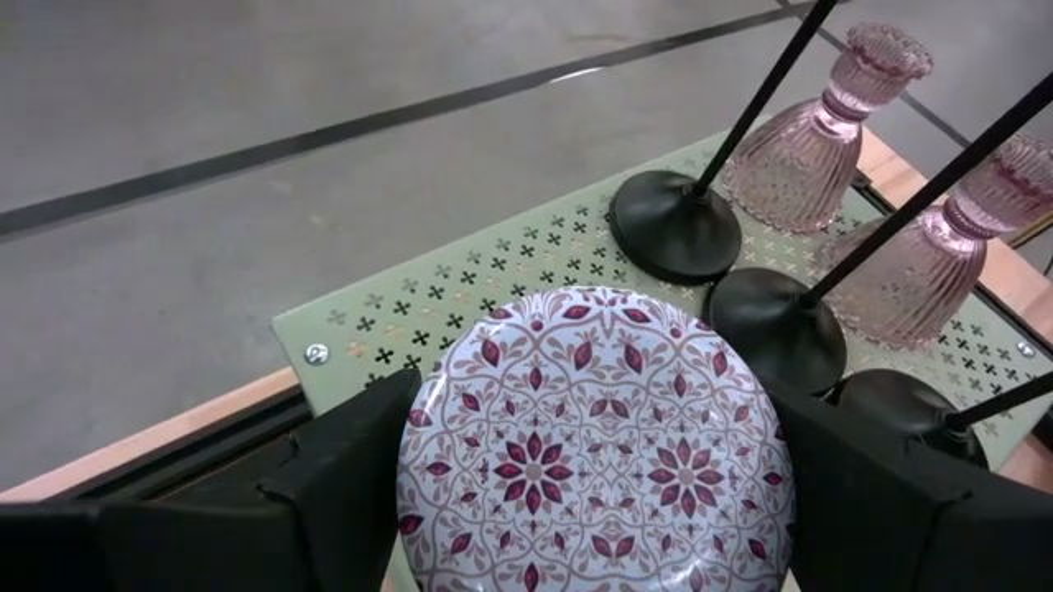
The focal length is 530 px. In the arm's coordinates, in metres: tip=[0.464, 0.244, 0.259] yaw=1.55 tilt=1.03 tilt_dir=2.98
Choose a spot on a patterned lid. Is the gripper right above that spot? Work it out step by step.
Patterned lid: pixel (596, 443)
Spot straight below the gripper: (580, 393)
Offset right in the image ≈ -0.006 m (as if seen from straight overhead; perspective puts the point's pixel right of the landing spot)
Offset up in the image ≈ -0.020 m
Image right, in the arm's axes = (cos(yaw), sin(yaw)) = (cos(1.55), sin(1.55)) = (0.021, 1.000)
Image up, in the arm's axes = (-sin(yaw), cos(yaw)) = (-1.000, 0.021)
Move = offset right × image right + offset up × image up = -0.006 × (0.021, 1.000) + (-0.020) × (-1.000, 0.021) = (0.020, -0.006) m
Goal = tip + move = (0.464, 0.244) + (0.020, -0.006) = (0.484, 0.238) m
Distance to move = √(0.020² + (-0.006)²) = 0.021 m
Lined up (within 0.02 m)? 0.021 ≥ 0.02, so no
